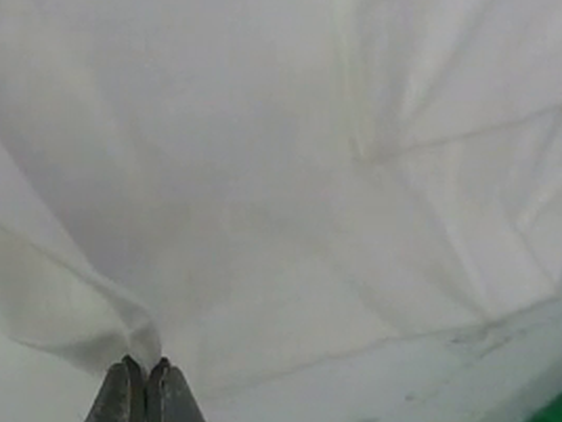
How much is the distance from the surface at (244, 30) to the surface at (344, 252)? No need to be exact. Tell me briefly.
distance from the surface at (244, 30) to the surface at (344, 252) is roughly 3in
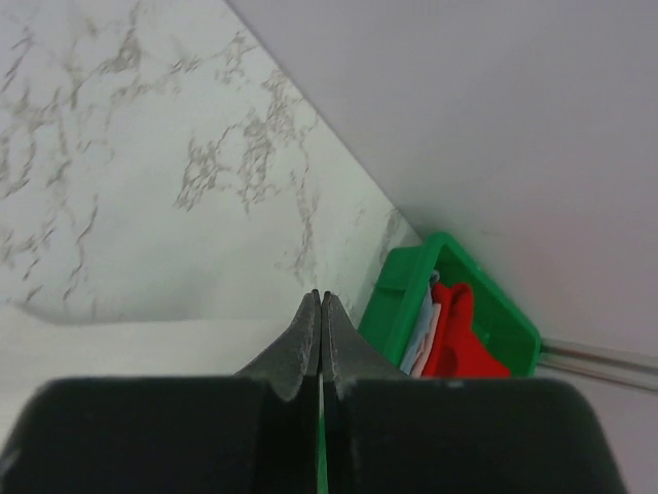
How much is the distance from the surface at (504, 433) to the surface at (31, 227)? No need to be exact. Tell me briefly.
distance from the surface at (504, 433) to the surface at (31, 227) is roughly 10in
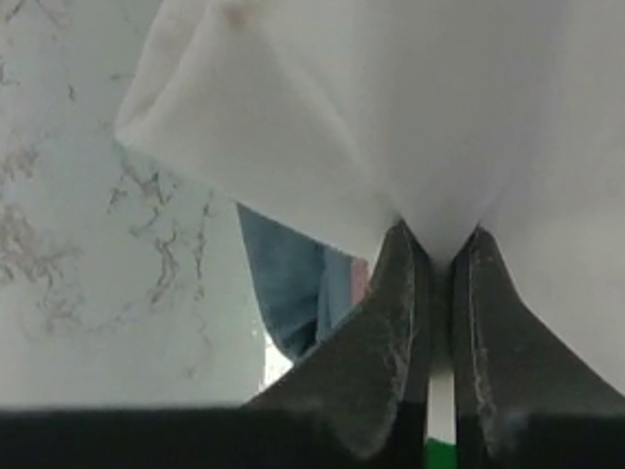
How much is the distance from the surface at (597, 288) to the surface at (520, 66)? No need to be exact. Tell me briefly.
distance from the surface at (597, 288) to the surface at (520, 66) is roughly 2in
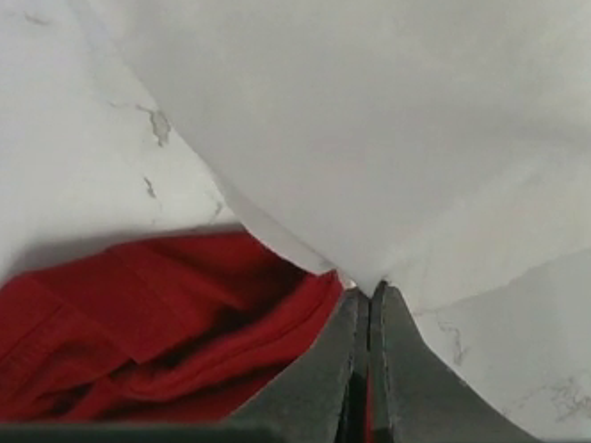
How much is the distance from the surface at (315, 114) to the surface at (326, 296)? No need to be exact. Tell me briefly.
distance from the surface at (315, 114) to the surface at (326, 296) is roughly 2in
